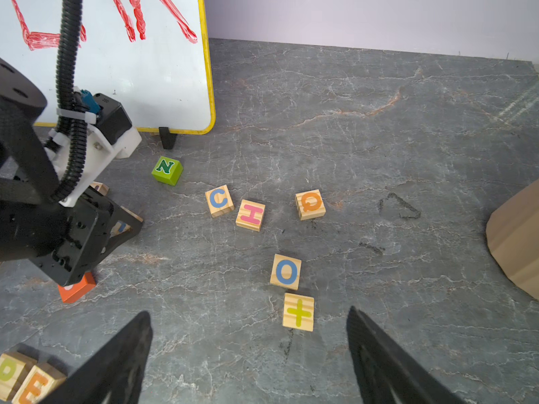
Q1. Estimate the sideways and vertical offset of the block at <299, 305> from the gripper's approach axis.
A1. 0.051 m right / 0.108 m down

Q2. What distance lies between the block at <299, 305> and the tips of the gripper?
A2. 0.155 m

